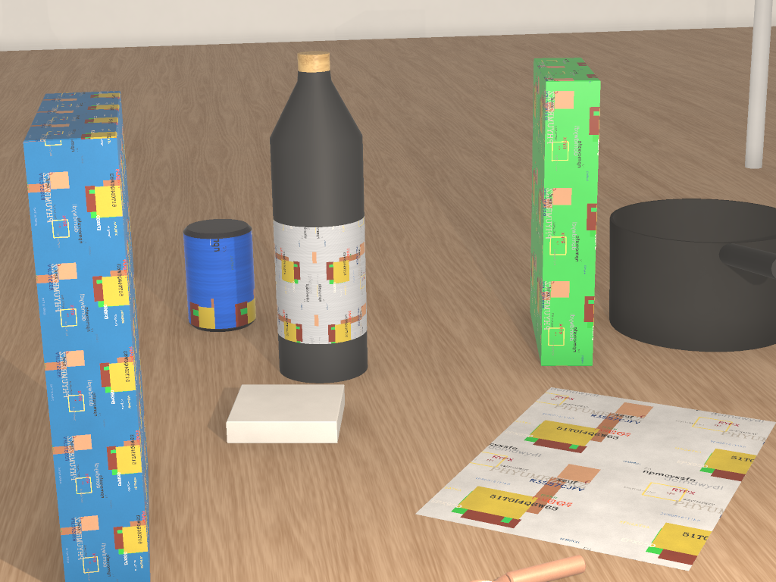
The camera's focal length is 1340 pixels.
(1) Quick one: depth of the pot near 694,275? Answer in a sentence.
Solution: Seen from the camera, the pot near 694,275 lies at a depth of 1.34 m.
(2) The bottle near 319,231 — depth? Answer in a sentence.
Solution: From the viewpoint of this photo, the bottle near 319,231 is 1.25 m away.
(3) Measure the bottle near 319,231 to the pot near 694,275, straight line. Answer in a sentence.
Solution: distance from the bottle near 319,231 to the pot near 694,275 is roughly 0.38 m
(4) Which would the camera see as farther away: the spot at pixel 396,76 or the can near 220,274? Answer in a sentence.
Solution: Measured from the camera, the farther of the spot at pixel 396,76 and the can near 220,274 is the spot at pixel 396,76.
(5) Give the depth of the spot at pixel 56,166 relative to the camera. Answer in a sentence.
Solution: The spot at pixel 56,166 is at a depth of 0.83 m.
